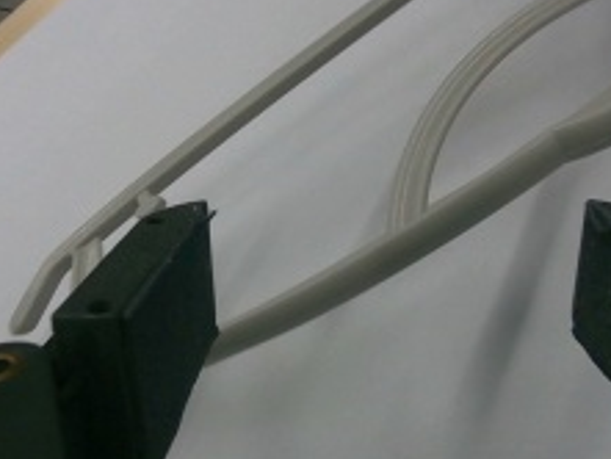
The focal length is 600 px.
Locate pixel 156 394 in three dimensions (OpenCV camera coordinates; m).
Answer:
(-0.019, 0.021, 0.080)

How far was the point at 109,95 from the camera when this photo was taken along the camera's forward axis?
0.333 m

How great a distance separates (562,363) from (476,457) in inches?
1.42

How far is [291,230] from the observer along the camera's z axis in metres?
0.231

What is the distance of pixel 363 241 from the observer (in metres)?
0.216

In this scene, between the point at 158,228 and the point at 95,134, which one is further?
the point at 95,134

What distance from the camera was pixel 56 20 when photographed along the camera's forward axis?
1.351ft

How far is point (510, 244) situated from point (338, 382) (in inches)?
2.81

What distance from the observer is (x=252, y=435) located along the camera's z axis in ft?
0.619

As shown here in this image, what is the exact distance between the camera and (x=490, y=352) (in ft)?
0.579

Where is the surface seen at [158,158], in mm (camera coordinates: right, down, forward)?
(-68, -33, 285)

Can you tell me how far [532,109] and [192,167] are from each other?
0.472ft

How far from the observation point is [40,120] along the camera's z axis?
34.1cm

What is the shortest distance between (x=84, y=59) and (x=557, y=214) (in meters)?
0.293

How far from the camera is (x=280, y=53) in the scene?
301 mm

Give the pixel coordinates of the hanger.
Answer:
(510, 181)

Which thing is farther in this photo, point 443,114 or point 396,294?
point 443,114

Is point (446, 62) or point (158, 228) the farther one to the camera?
point (446, 62)
